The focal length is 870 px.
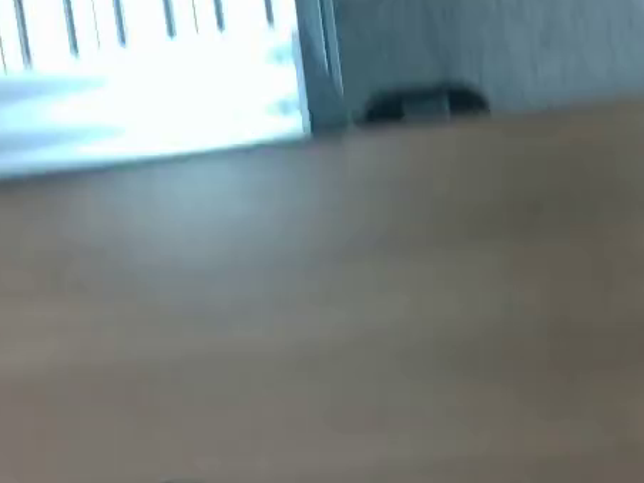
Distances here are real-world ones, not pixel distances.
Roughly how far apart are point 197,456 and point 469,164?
0.867 feet

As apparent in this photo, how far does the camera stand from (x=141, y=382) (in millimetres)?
589

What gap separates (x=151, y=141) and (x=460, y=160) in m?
0.20

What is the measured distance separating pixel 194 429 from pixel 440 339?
0.574 feet

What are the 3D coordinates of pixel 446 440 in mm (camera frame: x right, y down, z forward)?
(80, 128, 577)

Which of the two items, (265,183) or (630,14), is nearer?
(265,183)

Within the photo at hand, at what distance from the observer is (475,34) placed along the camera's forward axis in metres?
1.24

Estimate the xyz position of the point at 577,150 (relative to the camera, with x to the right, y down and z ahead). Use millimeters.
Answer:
(159, -57, 556)

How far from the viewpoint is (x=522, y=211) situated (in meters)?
0.56

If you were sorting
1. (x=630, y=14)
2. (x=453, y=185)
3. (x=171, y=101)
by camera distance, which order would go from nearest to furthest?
(x=171, y=101)
(x=453, y=185)
(x=630, y=14)

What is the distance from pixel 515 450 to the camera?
1.884ft

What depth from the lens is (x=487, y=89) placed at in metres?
1.25

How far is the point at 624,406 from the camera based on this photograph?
0.57 metres

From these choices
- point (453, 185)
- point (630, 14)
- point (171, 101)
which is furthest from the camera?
point (630, 14)

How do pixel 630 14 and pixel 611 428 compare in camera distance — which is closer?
pixel 611 428

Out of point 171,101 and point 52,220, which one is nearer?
point 171,101

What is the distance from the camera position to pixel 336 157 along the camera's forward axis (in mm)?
566

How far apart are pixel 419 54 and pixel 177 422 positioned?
31.57 inches

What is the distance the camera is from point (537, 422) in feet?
1.88

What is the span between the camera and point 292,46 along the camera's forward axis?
0.49 metres

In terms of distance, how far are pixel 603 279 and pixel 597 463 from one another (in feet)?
0.38

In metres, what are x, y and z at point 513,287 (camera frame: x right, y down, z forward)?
(0.122, 0.029, 0.567)

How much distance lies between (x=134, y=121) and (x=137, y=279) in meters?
0.12
